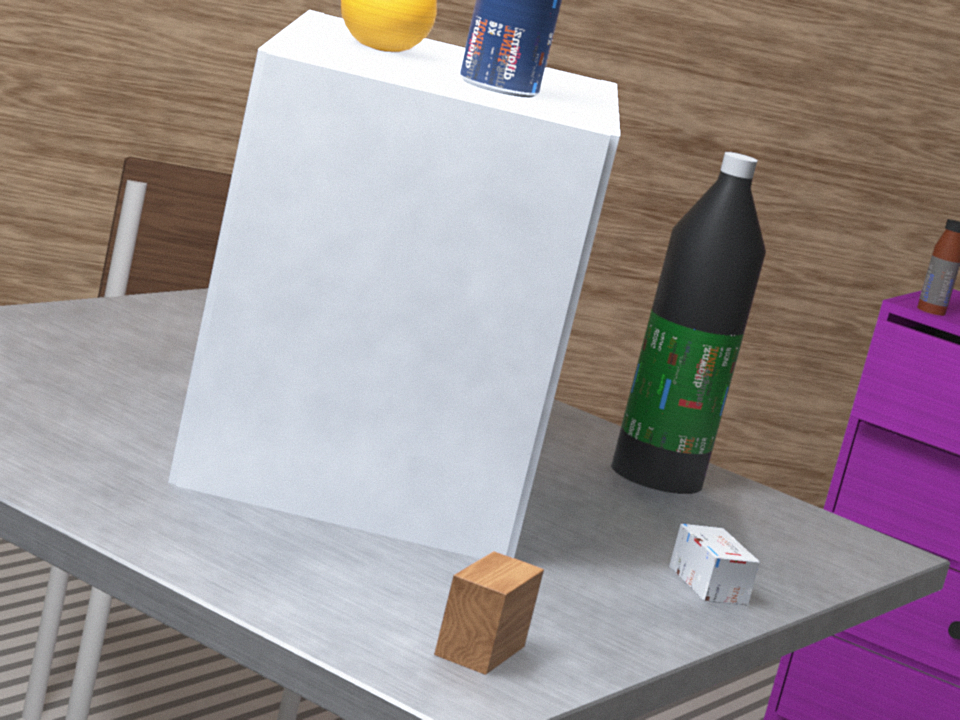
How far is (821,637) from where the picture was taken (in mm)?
1893

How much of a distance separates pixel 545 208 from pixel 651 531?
1.214 ft

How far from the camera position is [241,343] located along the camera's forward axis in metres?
1.774

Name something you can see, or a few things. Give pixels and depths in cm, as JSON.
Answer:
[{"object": "box", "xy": [714, 564], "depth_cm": 182.4}, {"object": "block", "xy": [488, 612], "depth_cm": 157.0}]

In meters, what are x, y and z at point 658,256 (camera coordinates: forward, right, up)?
(4.488, 0.351, 0.204)

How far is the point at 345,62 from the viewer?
176.5cm

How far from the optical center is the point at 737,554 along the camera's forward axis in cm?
184.1

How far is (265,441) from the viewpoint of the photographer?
1792 mm

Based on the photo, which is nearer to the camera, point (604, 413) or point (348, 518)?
point (348, 518)

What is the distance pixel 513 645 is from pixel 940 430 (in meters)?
1.813

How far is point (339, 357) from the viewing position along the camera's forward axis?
1.773 m

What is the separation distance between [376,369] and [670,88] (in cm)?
270.4

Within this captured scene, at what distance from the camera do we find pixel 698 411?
208.3cm

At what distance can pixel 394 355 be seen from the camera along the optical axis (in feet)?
5.808

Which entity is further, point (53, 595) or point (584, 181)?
point (53, 595)

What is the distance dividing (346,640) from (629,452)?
1.919ft

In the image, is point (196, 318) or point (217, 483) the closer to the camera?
point (217, 483)

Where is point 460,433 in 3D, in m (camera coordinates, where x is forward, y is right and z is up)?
(1.783, -0.015, -0.057)
